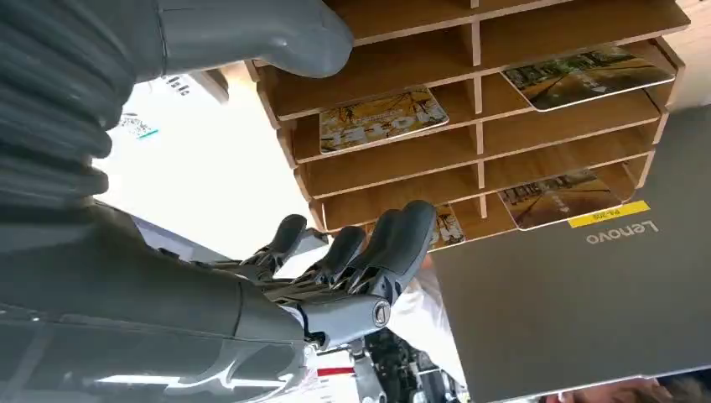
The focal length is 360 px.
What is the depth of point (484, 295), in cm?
34.0
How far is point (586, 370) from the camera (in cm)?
28.1
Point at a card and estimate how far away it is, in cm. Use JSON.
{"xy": [374, 121], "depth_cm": 15.9}
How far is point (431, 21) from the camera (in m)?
0.153
